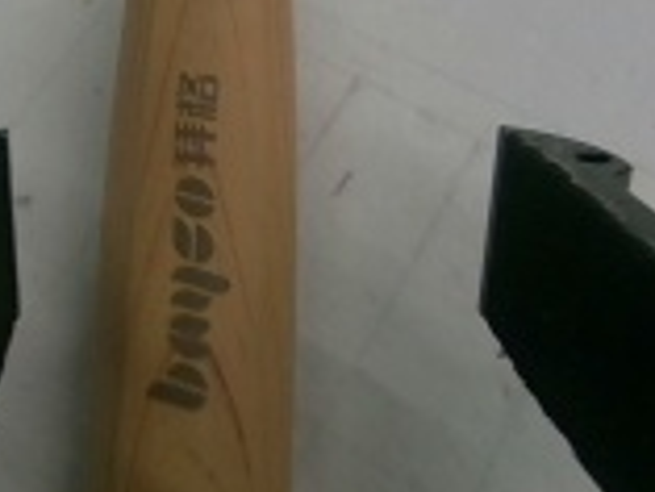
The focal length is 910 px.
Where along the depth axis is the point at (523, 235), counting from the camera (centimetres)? 9.3 centimetres
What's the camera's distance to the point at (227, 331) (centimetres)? 9.9 centimetres
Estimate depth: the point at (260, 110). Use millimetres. 109 millimetres
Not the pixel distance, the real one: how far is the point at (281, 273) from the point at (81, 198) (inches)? 1.4 inches
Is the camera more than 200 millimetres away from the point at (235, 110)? no
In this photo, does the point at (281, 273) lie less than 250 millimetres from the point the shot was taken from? yes
